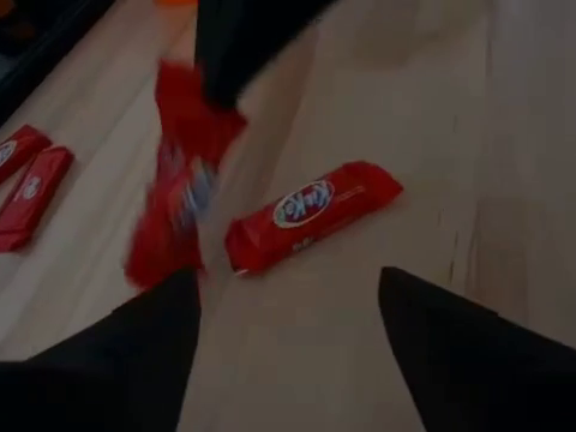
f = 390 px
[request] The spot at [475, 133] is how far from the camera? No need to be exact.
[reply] About 22 centimetres from the camera.
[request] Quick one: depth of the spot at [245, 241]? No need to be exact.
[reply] Estimated at 20 centimetres.
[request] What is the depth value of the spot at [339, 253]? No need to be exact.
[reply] I'd say 19 centimetres.
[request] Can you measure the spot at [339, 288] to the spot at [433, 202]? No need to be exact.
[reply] Straight line: 7 centimetres.
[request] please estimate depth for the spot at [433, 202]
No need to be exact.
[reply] Looks like 20 centimetres.
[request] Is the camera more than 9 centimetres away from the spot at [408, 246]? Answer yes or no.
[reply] Yes
